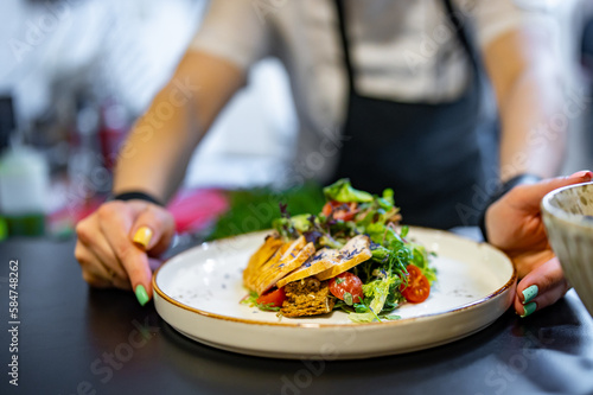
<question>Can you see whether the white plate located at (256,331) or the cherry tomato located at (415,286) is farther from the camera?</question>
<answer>the cherry tomato</answer>
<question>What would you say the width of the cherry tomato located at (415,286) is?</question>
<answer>29 mm</answer>
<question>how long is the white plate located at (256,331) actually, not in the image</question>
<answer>252 mm</answer>
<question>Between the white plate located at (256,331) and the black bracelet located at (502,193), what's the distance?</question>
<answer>278 mm</answer>
